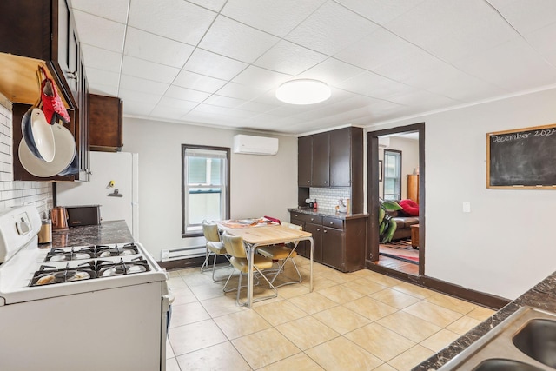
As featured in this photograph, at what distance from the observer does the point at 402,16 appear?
157 cm

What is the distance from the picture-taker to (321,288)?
11.9 feet

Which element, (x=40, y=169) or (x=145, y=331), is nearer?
(x=145, y=331)

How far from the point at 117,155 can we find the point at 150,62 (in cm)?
161

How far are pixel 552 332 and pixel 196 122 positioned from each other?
4.37 meters

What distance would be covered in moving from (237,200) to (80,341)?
379 cm

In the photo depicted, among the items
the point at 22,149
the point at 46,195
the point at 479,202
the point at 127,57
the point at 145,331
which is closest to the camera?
the point at 145,331

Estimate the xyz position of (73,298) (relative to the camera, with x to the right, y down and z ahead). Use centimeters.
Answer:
(-84, 46, 115)

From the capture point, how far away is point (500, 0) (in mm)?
1429

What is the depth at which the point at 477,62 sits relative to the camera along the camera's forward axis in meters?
2.13

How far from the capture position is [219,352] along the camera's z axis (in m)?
2.28

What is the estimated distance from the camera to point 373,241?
452 cm

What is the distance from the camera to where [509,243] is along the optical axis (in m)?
2.97

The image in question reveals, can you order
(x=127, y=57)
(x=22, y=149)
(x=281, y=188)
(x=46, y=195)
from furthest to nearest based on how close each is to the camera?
(x=281, y=188) → (x=46, y=195) → (x=127, y=57) → (x=22, y=149)

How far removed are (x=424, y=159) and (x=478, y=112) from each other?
2.61 ft

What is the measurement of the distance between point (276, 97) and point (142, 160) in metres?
2.34

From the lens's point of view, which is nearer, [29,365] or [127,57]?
[29,365]

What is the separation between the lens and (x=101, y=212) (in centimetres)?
326

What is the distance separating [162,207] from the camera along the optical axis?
430 centimetres

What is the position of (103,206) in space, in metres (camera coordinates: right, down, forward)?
(-2.05, 0.25, 3.29)

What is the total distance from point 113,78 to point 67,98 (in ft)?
3.45

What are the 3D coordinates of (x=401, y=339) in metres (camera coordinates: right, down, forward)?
(1.09, 1.36, 2.47)

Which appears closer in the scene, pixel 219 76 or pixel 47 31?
pixel 47 31
